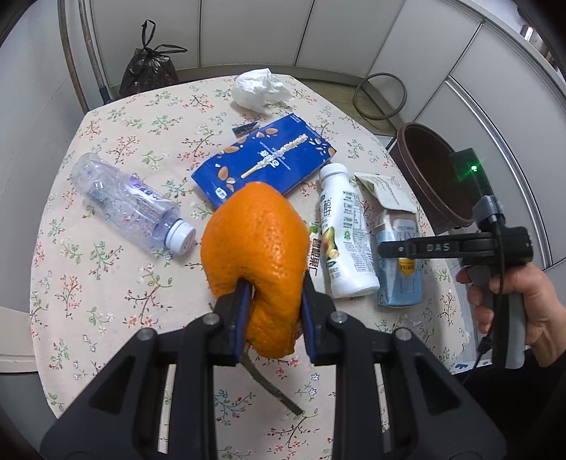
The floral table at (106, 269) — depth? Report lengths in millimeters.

187 millimeters.

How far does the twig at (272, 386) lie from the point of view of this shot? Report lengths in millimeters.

174 millimeters.

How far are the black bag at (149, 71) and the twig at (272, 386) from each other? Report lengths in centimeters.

77.9 centimeters.

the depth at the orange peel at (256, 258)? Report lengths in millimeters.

96 millimeters.

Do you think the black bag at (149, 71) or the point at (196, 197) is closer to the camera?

The point at (196, 197).

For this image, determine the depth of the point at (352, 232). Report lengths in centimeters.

22.9 centimeters.

